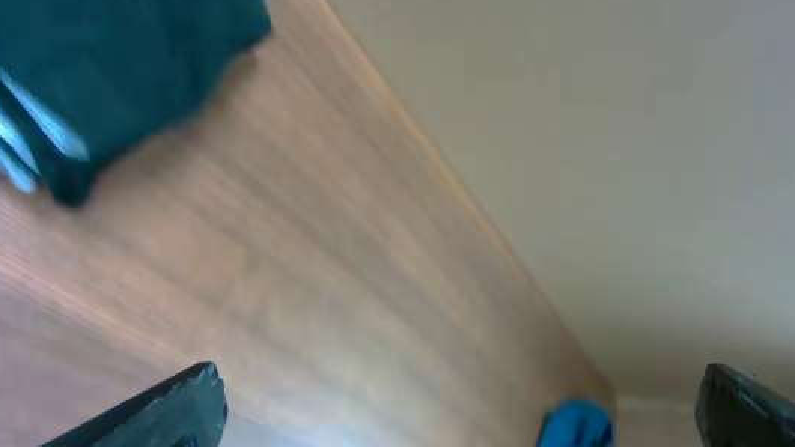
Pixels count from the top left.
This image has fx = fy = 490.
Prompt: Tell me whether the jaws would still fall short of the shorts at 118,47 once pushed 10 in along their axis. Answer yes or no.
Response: no

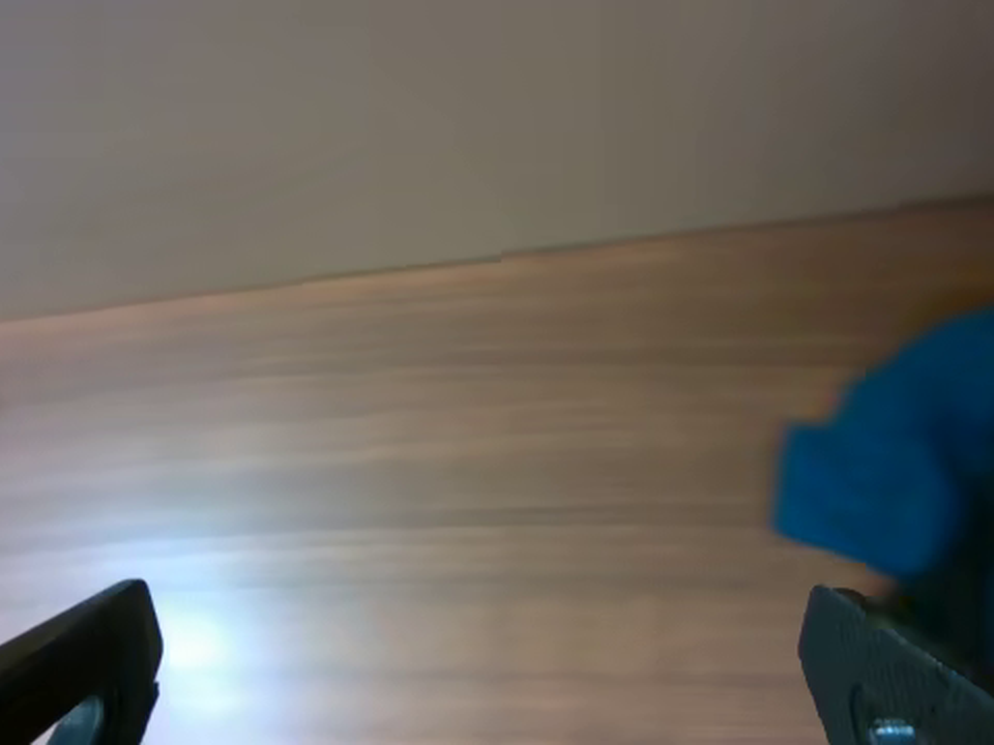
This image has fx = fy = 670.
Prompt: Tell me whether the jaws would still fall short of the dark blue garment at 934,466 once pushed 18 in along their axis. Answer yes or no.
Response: no

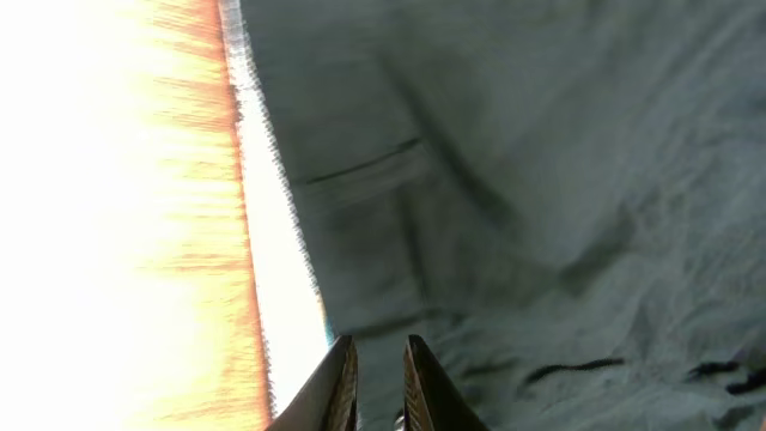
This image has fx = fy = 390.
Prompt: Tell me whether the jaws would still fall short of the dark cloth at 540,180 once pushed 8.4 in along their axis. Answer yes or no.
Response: no

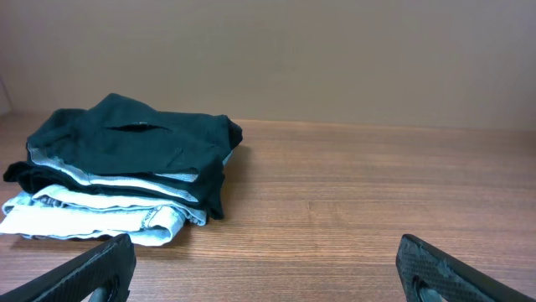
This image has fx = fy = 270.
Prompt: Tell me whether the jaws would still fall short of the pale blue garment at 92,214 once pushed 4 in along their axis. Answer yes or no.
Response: yes

